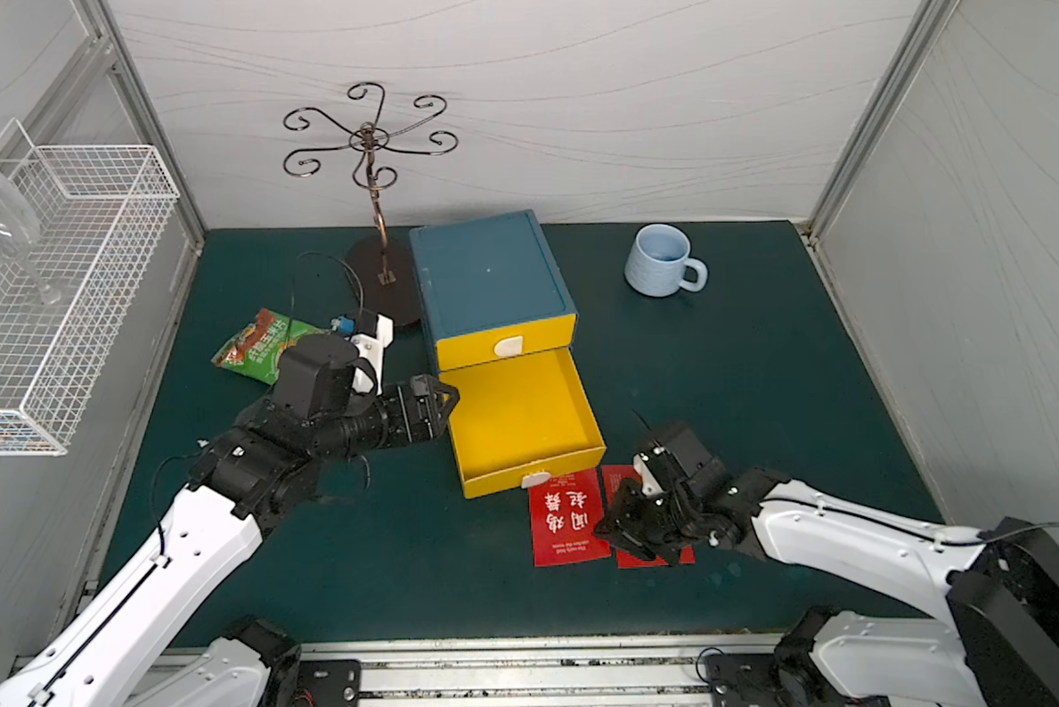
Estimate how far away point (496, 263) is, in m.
0.89
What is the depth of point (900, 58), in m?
0.99
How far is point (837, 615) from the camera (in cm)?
66.4
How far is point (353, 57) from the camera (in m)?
1.00
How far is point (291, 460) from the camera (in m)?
0.53
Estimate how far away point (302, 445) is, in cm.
56.4
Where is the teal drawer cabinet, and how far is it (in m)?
(495, 273), 0.879 m
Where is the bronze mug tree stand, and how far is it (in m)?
(373, 266), 1.081 m
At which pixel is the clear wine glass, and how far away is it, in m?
(0, 225), 0.631 m
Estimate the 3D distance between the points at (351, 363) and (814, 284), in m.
0.93
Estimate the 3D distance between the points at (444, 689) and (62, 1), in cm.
101.5
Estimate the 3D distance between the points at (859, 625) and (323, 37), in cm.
98.9
